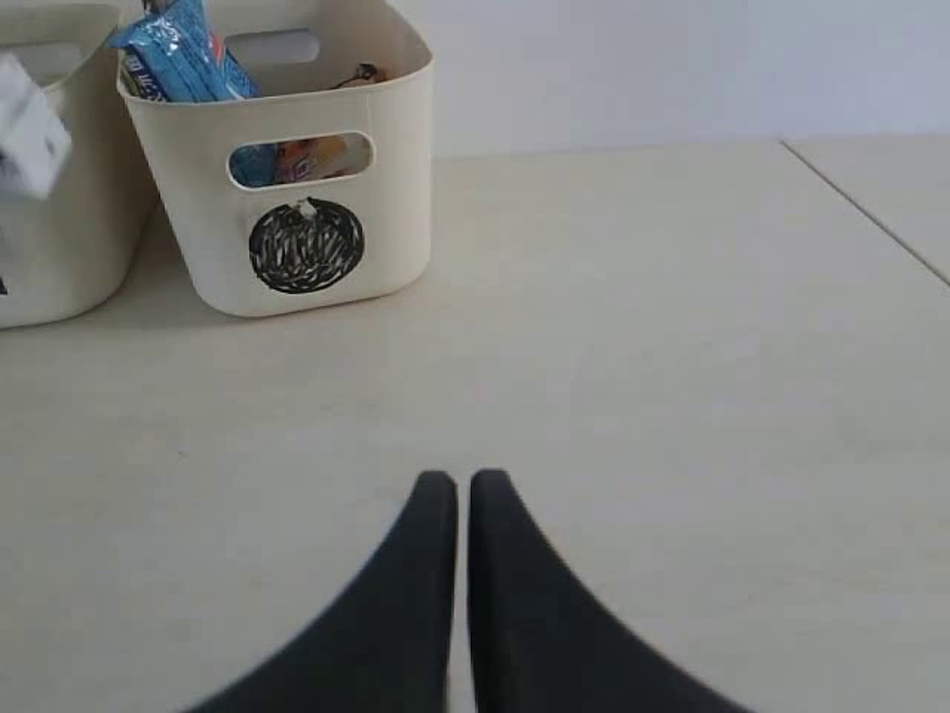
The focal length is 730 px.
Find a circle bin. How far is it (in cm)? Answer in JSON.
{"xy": [348, 238], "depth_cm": 44.4}
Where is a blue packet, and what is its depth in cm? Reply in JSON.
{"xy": [175, 60], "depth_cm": 41.8}
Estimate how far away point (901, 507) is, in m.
0.339
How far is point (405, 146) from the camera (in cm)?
42.4
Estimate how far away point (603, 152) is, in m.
0.672
